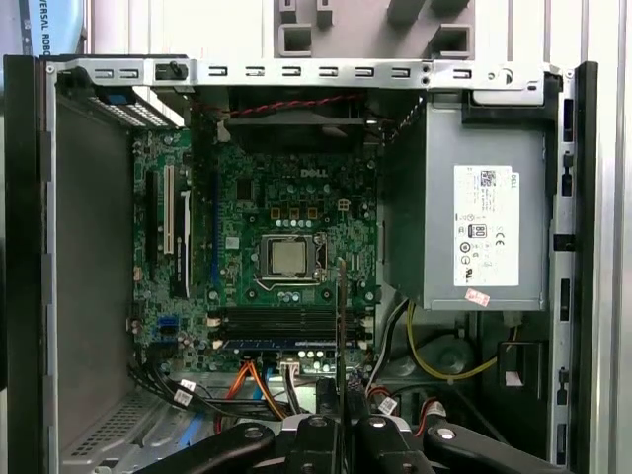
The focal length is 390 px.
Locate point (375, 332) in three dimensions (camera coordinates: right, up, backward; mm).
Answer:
(62, -92, -399)

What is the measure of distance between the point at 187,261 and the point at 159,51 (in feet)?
0.759

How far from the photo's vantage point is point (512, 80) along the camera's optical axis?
236mm

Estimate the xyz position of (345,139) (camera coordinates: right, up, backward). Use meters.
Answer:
(0.024, 0.082, -0.312)

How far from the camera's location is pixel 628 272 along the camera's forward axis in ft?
1.341

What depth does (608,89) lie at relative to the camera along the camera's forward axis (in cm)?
40.0

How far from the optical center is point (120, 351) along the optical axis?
1.214ft

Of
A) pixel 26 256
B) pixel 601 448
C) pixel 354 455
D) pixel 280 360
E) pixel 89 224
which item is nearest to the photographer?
pixel 354 455

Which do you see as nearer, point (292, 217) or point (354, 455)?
point (354, 455)

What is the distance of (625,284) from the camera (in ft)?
1.344

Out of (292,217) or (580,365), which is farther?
(292,217)

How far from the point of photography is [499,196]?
0.823 feet

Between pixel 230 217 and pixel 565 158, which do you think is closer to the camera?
pixel 565 158

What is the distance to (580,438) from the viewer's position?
0.241 metres

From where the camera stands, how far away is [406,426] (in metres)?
0.117

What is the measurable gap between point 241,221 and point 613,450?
1.509ft

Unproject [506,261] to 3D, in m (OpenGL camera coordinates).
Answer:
(0.123, -0.012, -0.251)

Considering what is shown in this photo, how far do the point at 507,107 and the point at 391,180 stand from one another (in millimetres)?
136

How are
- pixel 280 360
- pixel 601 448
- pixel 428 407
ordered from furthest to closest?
pixel 601 448 > pixel 280 360 > pixel 428 407

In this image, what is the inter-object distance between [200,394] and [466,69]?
1.080ft

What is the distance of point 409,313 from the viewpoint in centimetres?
37.2

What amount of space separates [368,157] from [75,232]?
0.878 feet

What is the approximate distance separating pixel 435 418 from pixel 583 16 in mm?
427
